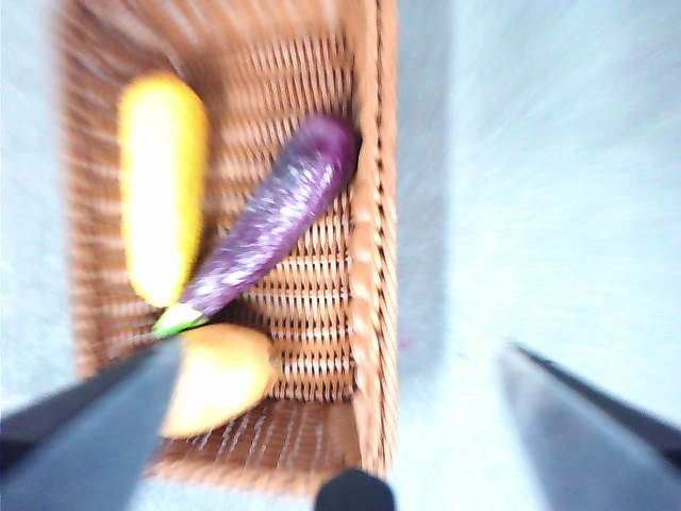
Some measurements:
With zero at the image's left edge, would a horizontal ruler reading at the purple eggplant at [271, 218] exceed one at the yellow corn at [161, 181]?
Answer: Yes.
Which horizontal direction in the camera image points from the purple eggplant at [271, 218] toward the yellow corn at [161, 181]: right or left?
Answer: Left.
If a horizontal line sweeps up the photo from its bottom edge, which would it touch first, the orange-brown potato at [218, 377] or the purple eggplant at [271, 218]?
Answer: The orange-brown potato.
Relative to the gripper in the camera image, which side does the orange-brown potato at [218, 377] leave unoccupied, left or right?
Answer: Right.
